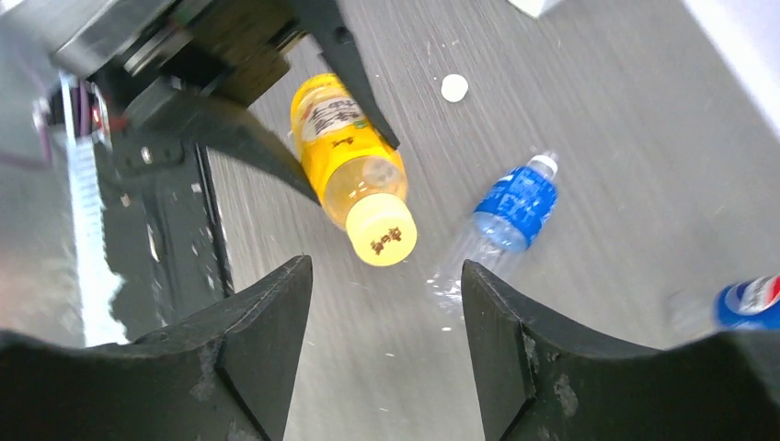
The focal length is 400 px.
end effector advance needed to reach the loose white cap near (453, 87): 35.6 centimetres
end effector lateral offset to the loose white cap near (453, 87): 7.7 centimetres to the right
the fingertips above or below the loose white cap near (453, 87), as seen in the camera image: below
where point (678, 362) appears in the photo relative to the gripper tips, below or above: below
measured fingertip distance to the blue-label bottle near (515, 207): 26.9 centimetres
